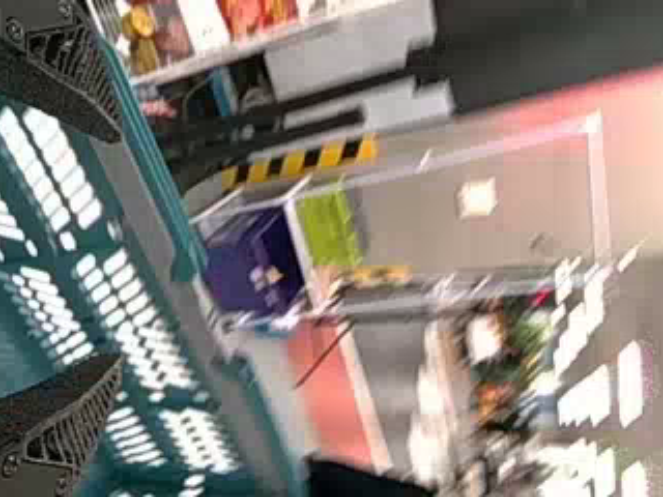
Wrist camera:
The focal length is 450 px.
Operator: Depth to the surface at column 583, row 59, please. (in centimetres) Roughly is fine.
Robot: ~107 centimetres
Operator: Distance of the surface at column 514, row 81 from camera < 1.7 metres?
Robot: yes
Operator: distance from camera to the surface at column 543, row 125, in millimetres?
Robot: ~1749 millimetres
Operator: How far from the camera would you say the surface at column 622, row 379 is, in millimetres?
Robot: ~2959 millimetres
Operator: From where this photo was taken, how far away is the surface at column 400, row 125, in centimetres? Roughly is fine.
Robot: ~192 centimetres
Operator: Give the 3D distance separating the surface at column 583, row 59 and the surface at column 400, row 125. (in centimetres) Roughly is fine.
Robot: ~91 centimetres
